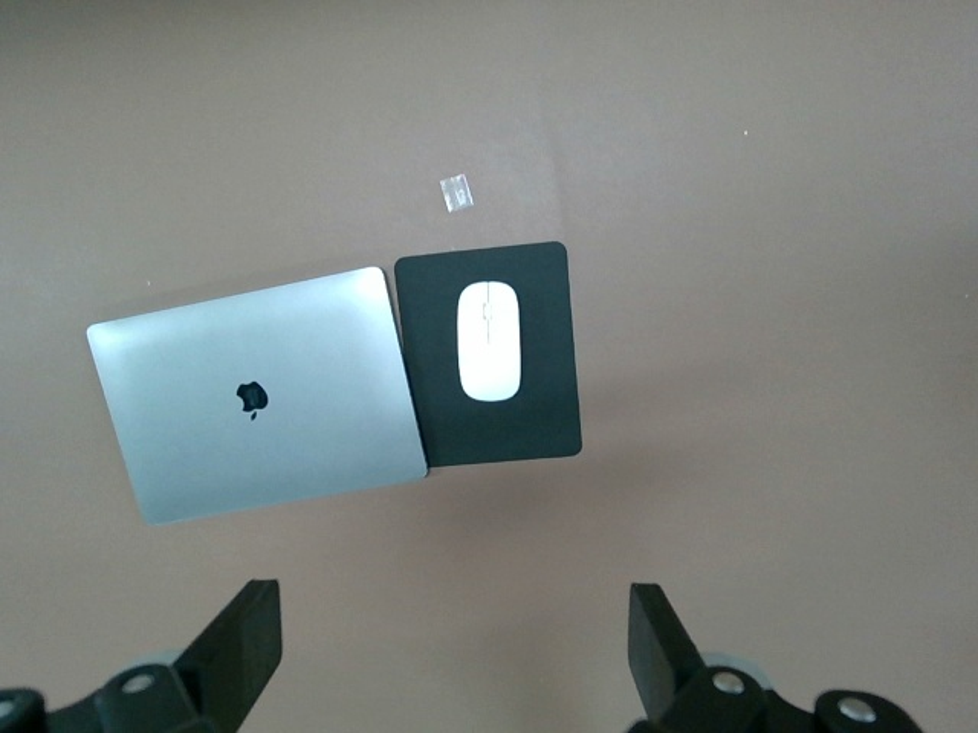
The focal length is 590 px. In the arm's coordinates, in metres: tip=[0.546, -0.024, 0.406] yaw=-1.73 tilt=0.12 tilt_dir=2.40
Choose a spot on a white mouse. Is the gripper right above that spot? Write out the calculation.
White mouse: at (491, 370)
Spot straight below the gripper: (510, 358)
Offset right in the picture ≈ -0.018 m
Offset up in the picture ≈ -0.011 m
Picture right, in the arm's axes = (cos(yaw), sin(yaw)) = (cos(-1.73), sin(-1.73)) = (-0.159, -0.987)
Picture up, in the arm's axes = (-sin(yaw), cos(yaw)) = (0.987, -0.159)
Move = offset right × picture right + offset up × picture up = -0.018 × (-0.159, -0.987) + (-0.011) × (0.987, -0.159) = (-0.008, 0.020) m
Goal = tip + move = (0.546, -0.024) + (-0.008, 0.020) = (0.538, -0.004) m
Length of the move = √((-0.008)² + 0.020²) = 0.022 m
Lined up (within 0.02 m)? 0.022 ≥ 0.02, so no
